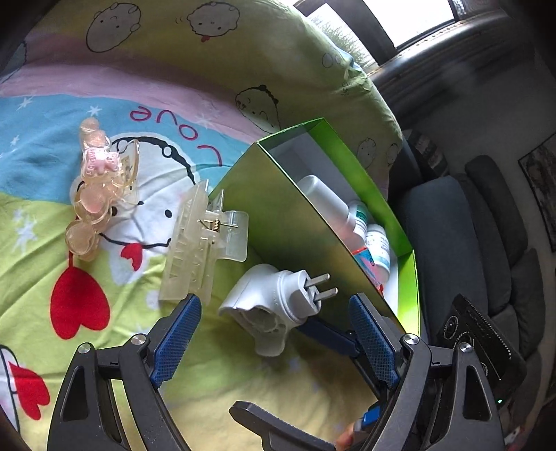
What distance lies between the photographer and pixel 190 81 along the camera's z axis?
0.216m

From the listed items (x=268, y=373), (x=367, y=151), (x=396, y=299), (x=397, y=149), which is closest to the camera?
(x=268, y=373)

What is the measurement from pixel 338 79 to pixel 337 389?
512 millimetres

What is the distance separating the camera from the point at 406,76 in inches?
26.76

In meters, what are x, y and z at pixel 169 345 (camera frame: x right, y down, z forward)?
(-0.043, 0.044, 0.072)

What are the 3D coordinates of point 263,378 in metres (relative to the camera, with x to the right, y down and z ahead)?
(-0.010, 0.106, 0.136)

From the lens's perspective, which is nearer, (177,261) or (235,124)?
(177,261)

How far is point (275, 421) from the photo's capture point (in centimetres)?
6.7

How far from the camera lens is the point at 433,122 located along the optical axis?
916 mm

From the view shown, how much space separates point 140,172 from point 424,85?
1.308m

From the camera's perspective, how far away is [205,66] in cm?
22.1

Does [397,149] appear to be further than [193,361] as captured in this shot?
Yes

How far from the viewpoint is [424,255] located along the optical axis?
64.6cm

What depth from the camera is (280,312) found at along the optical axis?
4.69 inches

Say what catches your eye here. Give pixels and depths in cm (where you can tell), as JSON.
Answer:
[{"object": "peach flower hair clip", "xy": [97, 187], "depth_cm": 8.4}, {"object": "dark sofa", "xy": [469, 243]}, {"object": "green box", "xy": [295, 222], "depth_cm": 15.1}, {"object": "white plug-in adapter", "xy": [275, 305], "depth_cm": 11.9}]

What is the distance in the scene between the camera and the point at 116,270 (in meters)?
0.101

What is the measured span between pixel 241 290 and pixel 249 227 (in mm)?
60

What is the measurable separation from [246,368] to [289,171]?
24.0 centimetres
